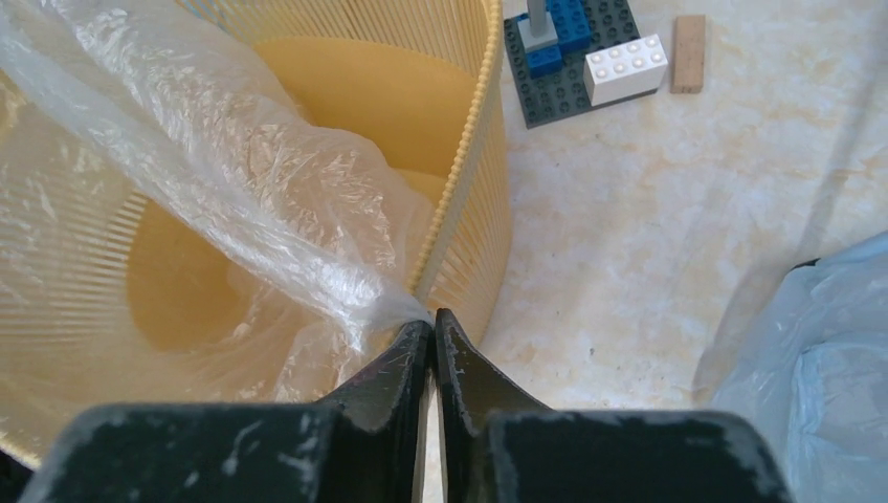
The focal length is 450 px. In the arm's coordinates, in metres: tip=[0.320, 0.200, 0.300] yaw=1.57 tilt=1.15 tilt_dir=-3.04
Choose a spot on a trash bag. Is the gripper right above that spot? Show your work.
Trash bag: at (805, 383)
Where the gripper would land: (508, 359)
Offset right in the picture ≈ 0.216 m
Offset up in the picture ≈ -0.022 m
Picture right, in the arm's axes = (cos(yaw), sin(yaw)) = (cos(1.57), sin(1.57)) = (0.001, 1.000)
Picture up, in the arm's axes = (-sin(yaw), cos(yaw)) = (-1.000, 0.001)
Move = offset right × picture right + offset up × picture up = 0.216 × (0.001, 1.000) + (-0.022) × (-1.000, 0.001) = (0.022, 0.216) m
New position = tip + move = (0.320, 0.200) + (0.022, 0.216) = (0.342, 0.416) m
Length of the move = √(0.022² + 0.216²) = 0.217 m
Lined up (within 0.02 m)? 0.217 ≥ 0.02, so no
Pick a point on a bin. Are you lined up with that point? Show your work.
Bin: at (368, 49)
Where the gripper would land: (508, 359)
Offset right in the picture ≈ -0.056 m
Offset up in the picture ≈ 0.164 m
Picture right, in the arm's axes = (cos(yaw), sin(yaw)) = (cos(1.57), sin(1.57)) = (0.001, 1.000)
Picture up, in the arm's axes = (-sin(yaw), cos(yaw)) = (-1.000, 0.001)
Move = offset right × picture right + offset up × picture up = -0.056 × (0.001, 1.000) + 0.164 × (-1.000, 0.001) = (-0.164, -0.056) m
New position = tip + move = (0.320, 0.200) + (-0.164, -0.056) = (0.156, 0.144) m
Length of the move = √((-0.164)² + (-0.056)²) = 0.173 m
Lined up (within 0.02 m)? 0.173 ≥ 0.02, so no
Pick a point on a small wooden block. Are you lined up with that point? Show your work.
Small wooden block: at (689, 23)
Where the gripper would land: (508, 359)
Offset right in the picture ≈ 0.188 m
Offset up in the picture ≈ 0.311 m
Picture right, in the arm's axes = (cos(yaw), sin(yaw)) = (cos(1.57), sin(1.57)) = (0.001, 1.000)
Picture up, in the arm's axes = (-sin(yaw), cos(yaw)) = (-1.000, 0.001)
Move = offset right × picture right + offset up × picture up = 0.188 × (0.001, 1.000) + 0.311 × (-1.000, 0.001) = (-0.311, 0.188) m
New position = tip + move = (0.320, 0.200) + (-0.311, 0.188) = (0.009, 0.388) m
Length of the move = √((-0.311)² + 0.188²) = 0.363 m
Lined up (within 0.02 m)? 0.363 ≥ 0.02, so no
